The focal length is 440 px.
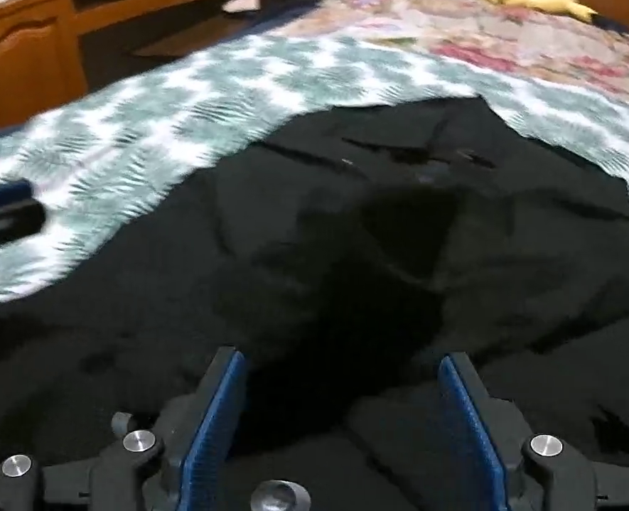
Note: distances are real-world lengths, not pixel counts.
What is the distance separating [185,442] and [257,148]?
406 mm

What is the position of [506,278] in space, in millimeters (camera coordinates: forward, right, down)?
(261, 122, 15)

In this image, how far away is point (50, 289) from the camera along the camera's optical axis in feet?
0.937

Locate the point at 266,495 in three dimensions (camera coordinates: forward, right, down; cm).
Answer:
(18.0, -2.3, 11.0)

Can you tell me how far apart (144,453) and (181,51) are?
1.438m

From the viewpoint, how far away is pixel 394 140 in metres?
0.469

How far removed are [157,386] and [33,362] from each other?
8.8 cm

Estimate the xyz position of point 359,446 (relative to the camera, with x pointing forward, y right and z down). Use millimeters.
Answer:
(200, 21, 94)

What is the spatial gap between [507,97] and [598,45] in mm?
788

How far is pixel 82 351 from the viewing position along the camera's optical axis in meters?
0.246

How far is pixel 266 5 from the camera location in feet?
4.071

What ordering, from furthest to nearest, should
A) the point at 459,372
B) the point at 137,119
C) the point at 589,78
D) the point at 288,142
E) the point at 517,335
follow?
the point at 589,78
the point at 137,119
the point at 288,142
the point at 517,335
the point at 459,372

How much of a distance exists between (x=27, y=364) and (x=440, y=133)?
0.477 meters

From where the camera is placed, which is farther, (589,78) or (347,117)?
(589,78)

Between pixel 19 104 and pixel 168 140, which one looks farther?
pixel 19 104

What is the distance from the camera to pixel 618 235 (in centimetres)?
29.4

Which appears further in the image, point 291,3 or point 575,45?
point 291,3

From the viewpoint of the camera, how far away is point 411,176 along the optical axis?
0.425 metres

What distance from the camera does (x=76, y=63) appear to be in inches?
43.39

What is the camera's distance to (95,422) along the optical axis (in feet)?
0.685

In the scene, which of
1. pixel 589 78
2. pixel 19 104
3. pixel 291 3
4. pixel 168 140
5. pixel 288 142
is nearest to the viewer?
pixel 288 142

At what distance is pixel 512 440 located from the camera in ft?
0.247

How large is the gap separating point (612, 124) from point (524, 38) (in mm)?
729
